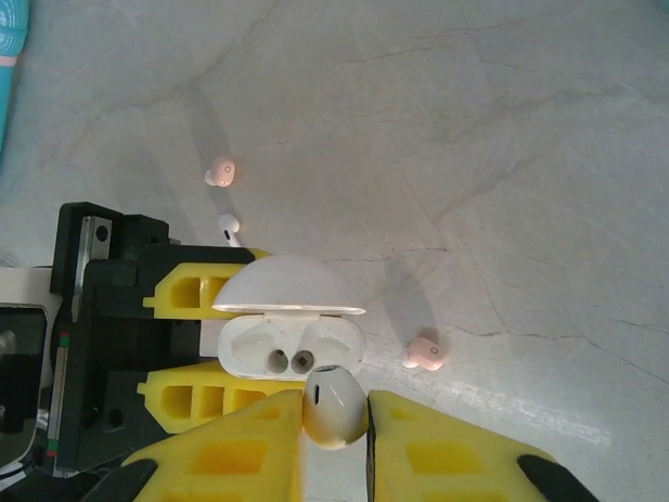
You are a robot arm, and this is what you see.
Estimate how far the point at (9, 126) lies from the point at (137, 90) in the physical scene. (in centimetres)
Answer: Looks like 19.6 centimetres.
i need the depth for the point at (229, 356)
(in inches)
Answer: Close to 5.4 inches.
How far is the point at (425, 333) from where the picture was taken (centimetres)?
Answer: Around 25.9 centimetres.
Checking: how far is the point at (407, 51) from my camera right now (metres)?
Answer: 0.238 metres.
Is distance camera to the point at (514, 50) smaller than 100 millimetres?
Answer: no
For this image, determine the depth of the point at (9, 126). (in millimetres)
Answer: Roughly 427 millimetres.
